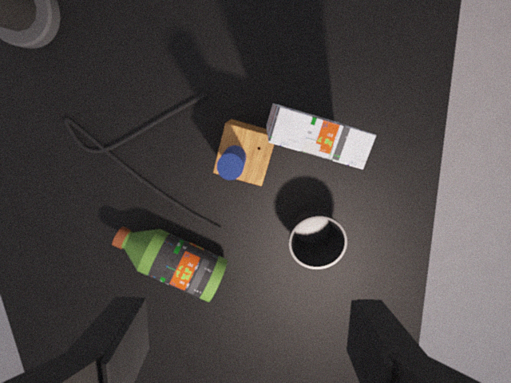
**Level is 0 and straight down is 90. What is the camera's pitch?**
74 degrees

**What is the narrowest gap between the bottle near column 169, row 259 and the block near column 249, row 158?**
5.0 inches

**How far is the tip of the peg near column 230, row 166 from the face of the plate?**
2.3 inches

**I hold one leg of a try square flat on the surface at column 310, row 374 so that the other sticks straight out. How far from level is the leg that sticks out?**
90 degrees

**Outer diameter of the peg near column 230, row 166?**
1.1 inches

